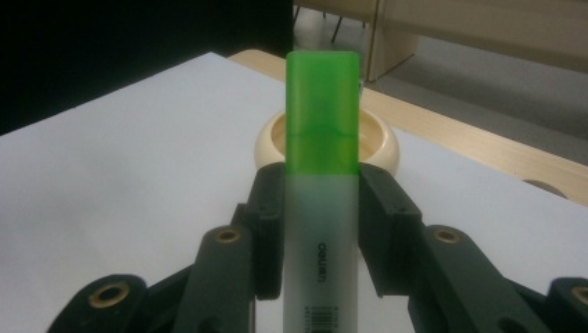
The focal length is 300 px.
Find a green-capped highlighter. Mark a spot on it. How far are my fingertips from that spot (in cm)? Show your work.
Where the fingertips would meet: at (317, 184), depth ~ 11.2 cm
Green-capped highlighter: at (323, 72), depth ~ 7.9 cm
Ahead = object depth - fingertip depth = 7.9 - 11.2 = -3.3 cm
Right of the fingertips ~ -0.1 cm
Down from the fingertips ~ -3.1 cm
Total distance = sqrt(ahead**2 + right**2 + down**2) = sqrt((-3.3)**2 + (-0.1)**2 + (-3.1)**2) = 4.5 cm
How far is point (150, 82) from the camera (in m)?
0.482
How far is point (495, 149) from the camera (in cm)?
37.3
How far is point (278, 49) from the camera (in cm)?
148.3
